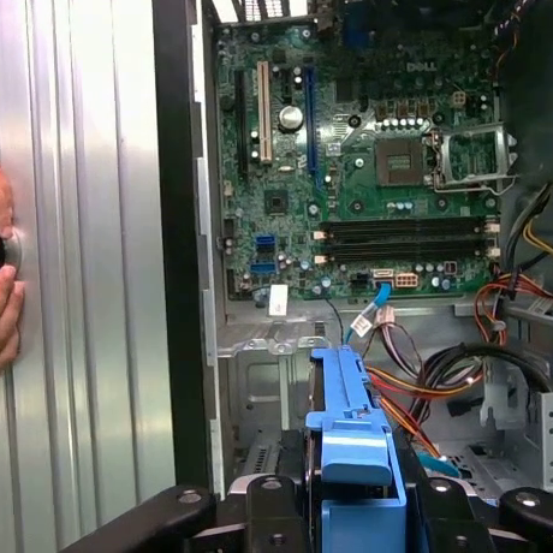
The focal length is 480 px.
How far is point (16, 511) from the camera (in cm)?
44.5
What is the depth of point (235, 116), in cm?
41.5
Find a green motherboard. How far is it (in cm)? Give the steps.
Pixel: (360, 155)
Opposite edges: (360, 46), (366, 295)
Apparent size = sqrt((366 - 360)^2 + (295 - 46)^2) = 249 px
True size: about 21.8 cm
Depth = focal length * true size / apparent size = 480 * 21.8 / 249 = 42.0 cm
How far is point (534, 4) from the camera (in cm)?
35.0
